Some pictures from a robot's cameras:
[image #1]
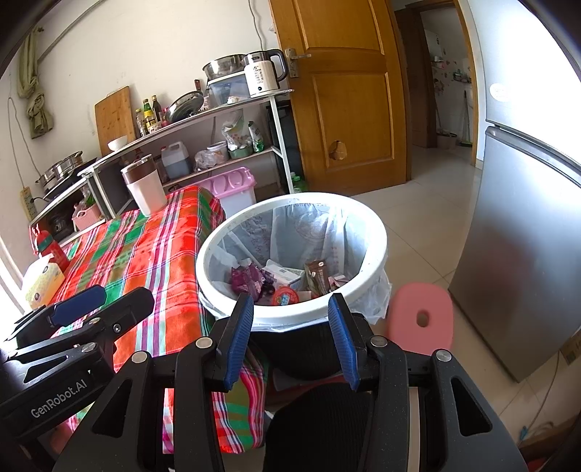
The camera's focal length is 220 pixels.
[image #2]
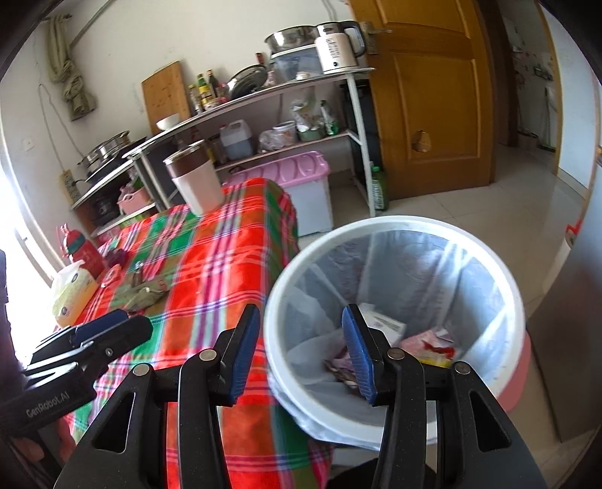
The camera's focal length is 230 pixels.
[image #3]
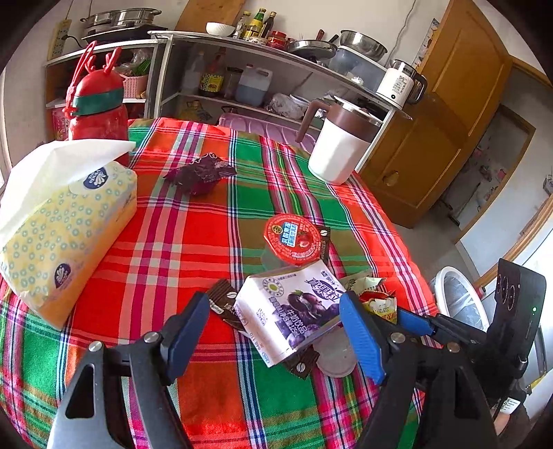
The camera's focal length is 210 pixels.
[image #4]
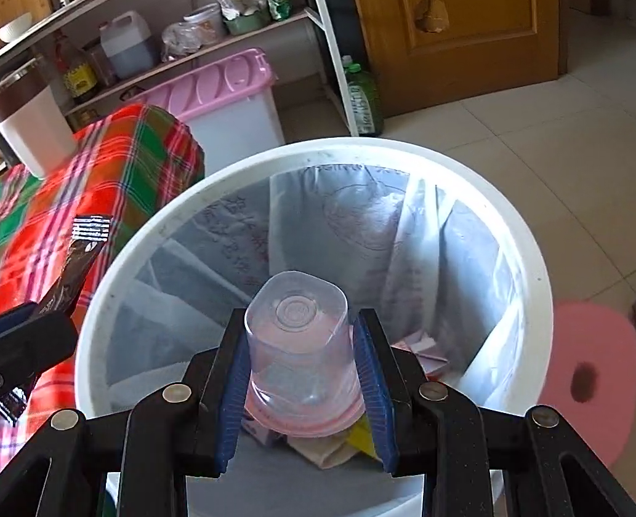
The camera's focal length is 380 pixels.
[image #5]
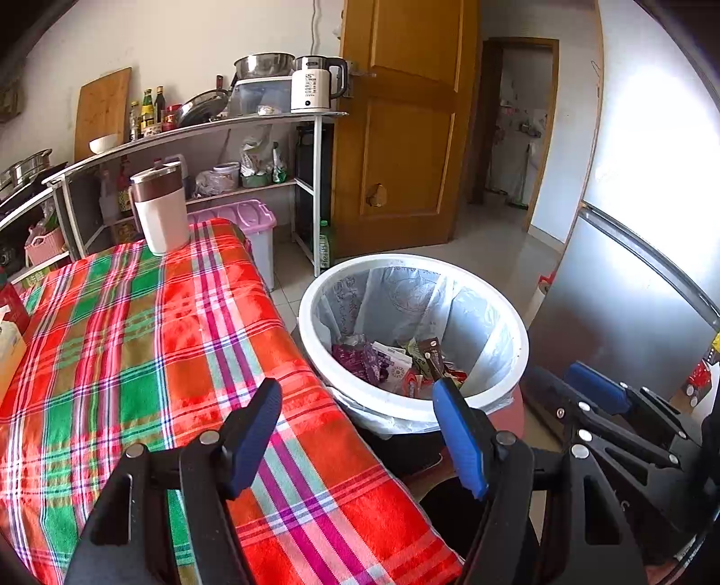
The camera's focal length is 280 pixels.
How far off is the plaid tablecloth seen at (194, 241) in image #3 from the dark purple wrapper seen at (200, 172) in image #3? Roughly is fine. Roughly 0.07 meters in a straight line.
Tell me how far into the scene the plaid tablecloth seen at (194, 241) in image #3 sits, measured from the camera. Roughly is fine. The plaid tablecloth seen at (194, 241) in image #3 sits about 0.18 meters away.
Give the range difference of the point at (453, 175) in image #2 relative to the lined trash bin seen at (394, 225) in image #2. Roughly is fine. The point at (453, 175) in image #2 is 0.80 meters farther back.
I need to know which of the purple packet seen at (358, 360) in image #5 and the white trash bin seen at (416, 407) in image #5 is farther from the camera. The purple packet, I'd say.
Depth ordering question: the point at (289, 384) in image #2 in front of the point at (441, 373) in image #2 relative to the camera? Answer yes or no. no
